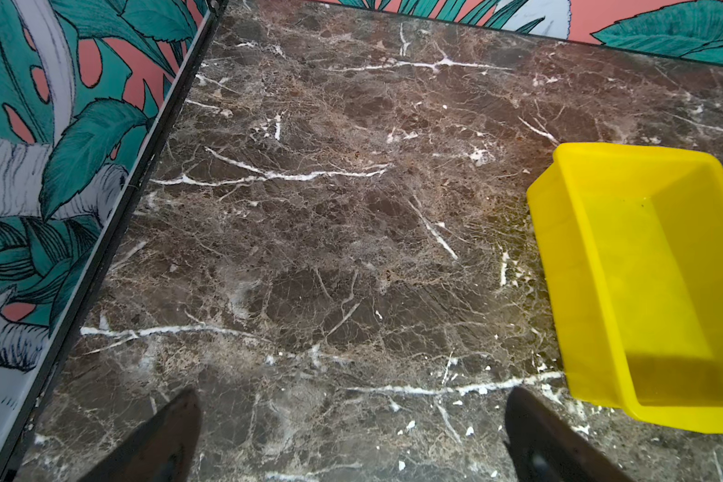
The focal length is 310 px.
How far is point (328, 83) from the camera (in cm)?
43.4
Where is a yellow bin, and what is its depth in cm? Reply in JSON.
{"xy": [679, 328], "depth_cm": 32.9}
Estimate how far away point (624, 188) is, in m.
0.372
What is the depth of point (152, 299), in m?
0.312
